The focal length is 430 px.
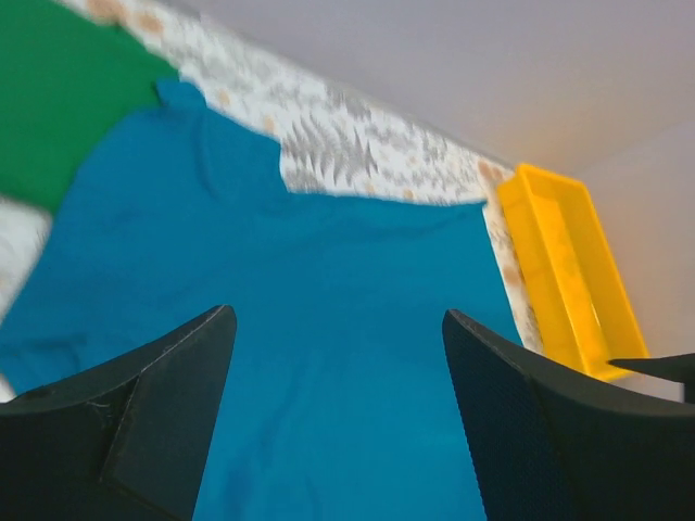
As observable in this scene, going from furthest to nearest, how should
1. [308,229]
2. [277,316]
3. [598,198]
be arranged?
1. [598,198]
2. [308,229]
3. [277,316]

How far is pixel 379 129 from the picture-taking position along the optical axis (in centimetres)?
62.4

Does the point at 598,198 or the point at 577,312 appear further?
the point at 598,198

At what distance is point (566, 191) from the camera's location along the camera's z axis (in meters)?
0.85

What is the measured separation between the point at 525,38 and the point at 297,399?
0.56 meters

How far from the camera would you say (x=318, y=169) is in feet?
1.73

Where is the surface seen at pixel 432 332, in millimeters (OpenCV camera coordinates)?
(119, 87, 543)

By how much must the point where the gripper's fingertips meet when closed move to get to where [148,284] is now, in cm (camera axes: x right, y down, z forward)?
(-16.1, -0.1, 21.1)

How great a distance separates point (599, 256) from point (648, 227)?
9.9cm

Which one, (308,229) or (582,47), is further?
(582,47)

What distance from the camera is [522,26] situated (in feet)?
1.83

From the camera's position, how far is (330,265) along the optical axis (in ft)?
1.59

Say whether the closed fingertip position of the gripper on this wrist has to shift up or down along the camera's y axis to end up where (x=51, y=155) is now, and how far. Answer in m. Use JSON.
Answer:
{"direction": "up", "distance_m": 0.105}

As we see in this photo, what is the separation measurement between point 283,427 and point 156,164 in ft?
0.89

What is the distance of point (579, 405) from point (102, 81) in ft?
1.47

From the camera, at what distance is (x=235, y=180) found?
0.44 m

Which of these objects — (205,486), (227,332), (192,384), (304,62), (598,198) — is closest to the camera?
(192,384)

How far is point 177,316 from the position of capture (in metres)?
0.37

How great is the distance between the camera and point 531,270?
69.9 cm

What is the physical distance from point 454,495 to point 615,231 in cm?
64.8

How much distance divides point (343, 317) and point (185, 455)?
36.6 centimetres

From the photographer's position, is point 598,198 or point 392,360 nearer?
point 392,360

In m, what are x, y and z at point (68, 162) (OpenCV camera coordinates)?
(-0.220, -0.083, 0.343)

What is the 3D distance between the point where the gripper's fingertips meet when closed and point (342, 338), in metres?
0.31

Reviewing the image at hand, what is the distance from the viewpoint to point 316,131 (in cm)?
54.6

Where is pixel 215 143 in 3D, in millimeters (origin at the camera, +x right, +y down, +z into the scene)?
(-129, -126, 442)

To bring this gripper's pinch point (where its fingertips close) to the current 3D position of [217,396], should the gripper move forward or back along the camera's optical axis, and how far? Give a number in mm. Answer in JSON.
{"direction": "back", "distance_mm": 18}
